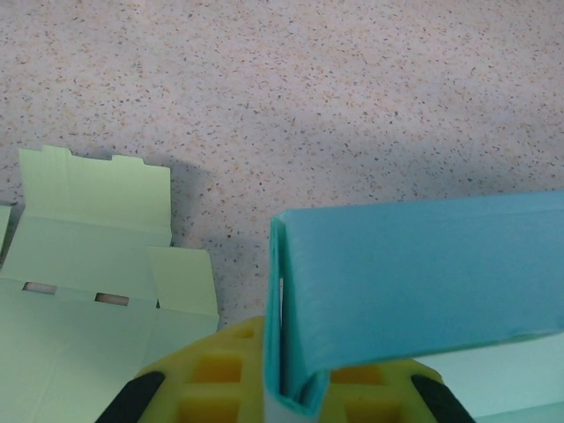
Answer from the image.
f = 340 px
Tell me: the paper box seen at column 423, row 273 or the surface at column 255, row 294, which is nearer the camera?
paper box seen at column 423, row 273
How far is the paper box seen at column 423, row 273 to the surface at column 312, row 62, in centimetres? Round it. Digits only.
28
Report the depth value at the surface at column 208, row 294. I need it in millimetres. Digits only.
189
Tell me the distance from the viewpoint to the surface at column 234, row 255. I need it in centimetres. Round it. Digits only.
22
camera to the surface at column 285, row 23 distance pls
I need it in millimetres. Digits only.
326
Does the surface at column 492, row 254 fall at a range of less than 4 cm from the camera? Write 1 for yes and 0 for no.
0
